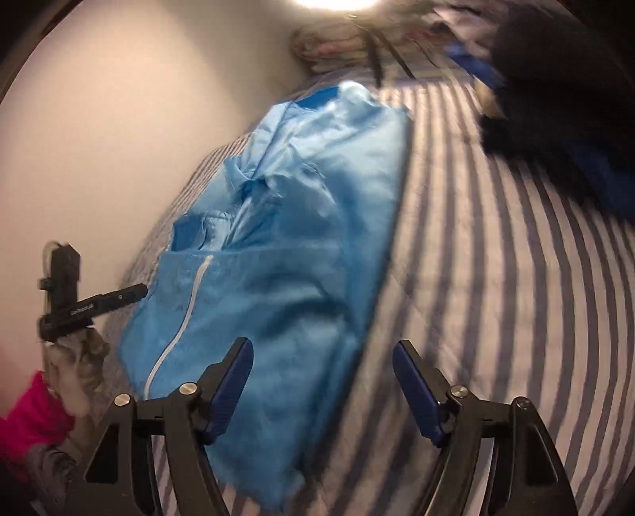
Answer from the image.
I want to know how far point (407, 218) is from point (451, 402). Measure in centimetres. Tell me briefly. Straight-line distance, point (407, 218) to point (451, 402): 16.5 centimetres.
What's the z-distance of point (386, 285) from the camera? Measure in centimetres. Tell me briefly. From the lens, point (386, 285) is about 18.1 centimetres away.
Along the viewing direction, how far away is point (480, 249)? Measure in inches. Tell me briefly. Point (480, 249) is at a depth of 6.2 inches.
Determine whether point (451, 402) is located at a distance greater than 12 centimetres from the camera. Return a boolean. false
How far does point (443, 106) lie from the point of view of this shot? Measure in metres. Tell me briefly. Point (443, 106) appears at a camera distance of 0.256 metres.
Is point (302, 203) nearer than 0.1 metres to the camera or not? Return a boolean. false
